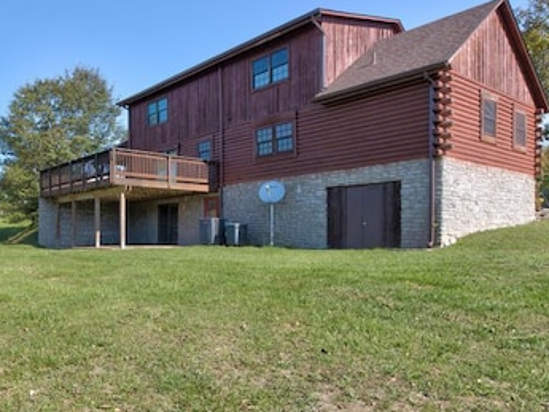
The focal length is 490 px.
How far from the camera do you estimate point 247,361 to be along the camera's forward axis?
170 inches

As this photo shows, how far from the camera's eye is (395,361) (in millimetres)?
4327

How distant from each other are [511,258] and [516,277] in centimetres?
205

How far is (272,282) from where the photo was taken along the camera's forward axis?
7382 millimetres

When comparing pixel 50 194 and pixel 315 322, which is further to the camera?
pixel 50 194

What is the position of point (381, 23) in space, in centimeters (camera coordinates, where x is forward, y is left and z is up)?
(1815, -346, 618)

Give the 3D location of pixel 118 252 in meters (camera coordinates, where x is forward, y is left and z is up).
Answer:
(13.86, 4.57, -1.34)

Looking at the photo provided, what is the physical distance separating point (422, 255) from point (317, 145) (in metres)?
6.18

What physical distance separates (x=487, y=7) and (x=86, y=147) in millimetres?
23470

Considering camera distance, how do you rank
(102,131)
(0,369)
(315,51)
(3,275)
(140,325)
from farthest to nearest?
(102,131) → (315,51) → (3,275) → (140,325) → (0,369)

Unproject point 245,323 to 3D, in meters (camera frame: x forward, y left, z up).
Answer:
(5.37, 0.33, -1.29)

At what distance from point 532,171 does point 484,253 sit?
29.7 feet

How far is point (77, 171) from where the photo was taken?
60.0ft

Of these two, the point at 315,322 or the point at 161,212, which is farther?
the point at 161,212

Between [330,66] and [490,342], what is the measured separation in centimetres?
1279

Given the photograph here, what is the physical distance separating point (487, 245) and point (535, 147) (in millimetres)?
7515

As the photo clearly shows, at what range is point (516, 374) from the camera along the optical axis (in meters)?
4.09

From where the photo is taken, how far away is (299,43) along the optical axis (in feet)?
55.0

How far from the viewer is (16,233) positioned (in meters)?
29.0

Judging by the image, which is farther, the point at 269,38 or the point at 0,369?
the point at 269,38

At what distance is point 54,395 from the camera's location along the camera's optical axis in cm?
355

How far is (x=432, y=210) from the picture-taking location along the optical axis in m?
13.4

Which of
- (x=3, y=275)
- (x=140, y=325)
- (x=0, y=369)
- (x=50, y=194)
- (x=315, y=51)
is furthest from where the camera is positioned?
(x=50, y=194)
